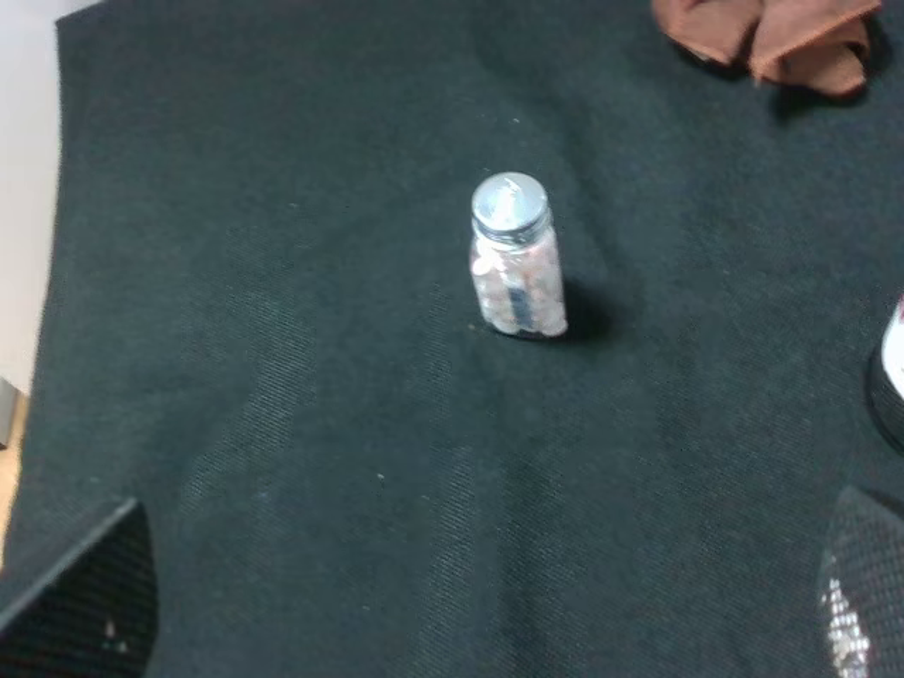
**The bottle at (516, 271) width?**
40mm

